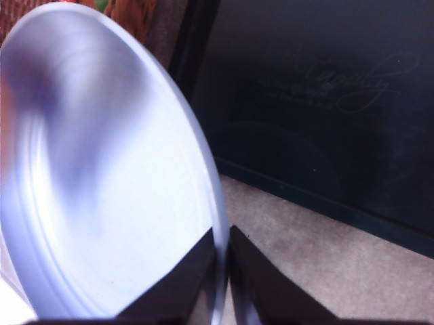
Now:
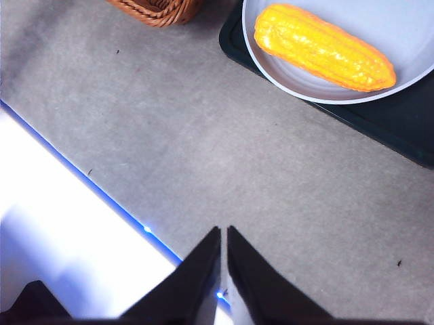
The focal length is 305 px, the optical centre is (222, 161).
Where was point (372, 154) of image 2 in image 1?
[399, 267]
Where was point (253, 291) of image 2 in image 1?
on the gripper
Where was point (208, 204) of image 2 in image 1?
out of view
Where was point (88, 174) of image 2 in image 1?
out of view
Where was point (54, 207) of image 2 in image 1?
out of view
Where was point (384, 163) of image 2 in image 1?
[422, 280]
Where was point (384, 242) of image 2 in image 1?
out of view
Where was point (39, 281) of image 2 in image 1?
out of view
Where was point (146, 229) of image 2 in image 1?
out of view
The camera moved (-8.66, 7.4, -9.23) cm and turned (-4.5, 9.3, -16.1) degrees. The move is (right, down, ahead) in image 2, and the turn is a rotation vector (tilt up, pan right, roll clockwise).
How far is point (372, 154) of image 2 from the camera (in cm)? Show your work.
Match in image 1: (399, 267)
Lens distortion: small
With the camera's turn undone = (399, 267) rotated by (4.5, -9.3, 16.1) degrees = (306, 269)
Disparity in y = 269 - 154 = 115 px
Pixels from centre = 269 - 161 = 108 px
Depth = (focal length * move down - pixels from centre * move ahead) / disparity = (305 * 7.4 - 108 * (-9.23)) / 115 = (2257 - (-996.84)) / 115 = 3253.84 / 115 = 28.3 cm
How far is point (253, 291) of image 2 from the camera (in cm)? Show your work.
Match in image 1: it moves with the camera, so can't triangulate
Depth ≈ 7.4 cm
